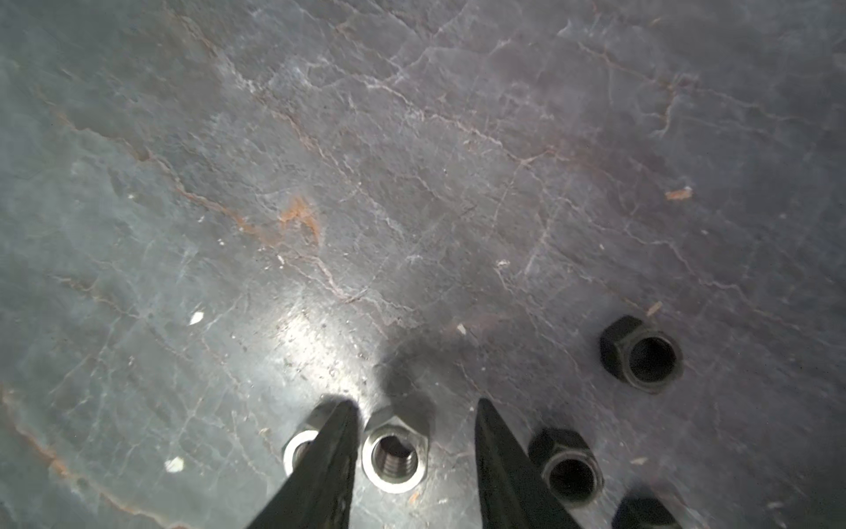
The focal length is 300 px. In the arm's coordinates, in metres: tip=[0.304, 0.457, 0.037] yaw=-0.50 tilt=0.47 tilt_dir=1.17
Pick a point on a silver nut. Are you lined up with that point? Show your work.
Silver nut: pixel (393, 458)
Going straight down, the gripper lands at: (420, 395)
Error right in the picture ≈ -0.010 m
Error up in the picture ≈ -0.021 m
Picture right, in the arm's axes = (cos(yaw), sin(yaw)) = (cos(-0.50), sin(-0.50)) = (0.878, -0.479)
Picture up, in the arm's axes = (-sin(yaw), cos(yaw)) = (0.479, 0.878)
Move = error right · picture right + error up · picture up = -0.010 · (0.878, -0.479) + (-0.021) · (0.479, 0.878) = (-0.019, -0.014) m
New position = tip + move = (0.304, 0.457) + (-0.019, -0.014) = (0.285, 0.443) m
Distance to move = √((-0.019)² + (-0.014)²) = 0.024 m
Lined up (within 0.02 m)? 0.024 ≥ 0.02, so no
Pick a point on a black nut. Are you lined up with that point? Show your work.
Black nut: pixel (568, 464)
Going straight down, the gripper lands at: (420, 395)
Error right in the picture ≈ 0.054 m
Error up in the picture ≈ -0.020 m
Picture right, in the arm's axes = (cos(yaw), sin(yaw)) = (cos(-0.50), sin(-0.50)) = (0.878, -0.479)
Picture up, in the arm's axes = (-sin(yaw), cos(yaw)) = (0.479, 0.878)
Move = error right · picture right + error up · picture up = 0.054 · (0.878, -0.479) + (-0.020) · (0.479, 0.878) = (0.038, -0.043) m
New position = tip + move = (0.304, 0.457) + (0.038, -0.043) = (0.342, 0.414) m
Distance to move = √(0.038² + (-0.043)²) = 0.057 m
Lined up (within 0.02 m)? 0.057 ≥ 0.02, so no
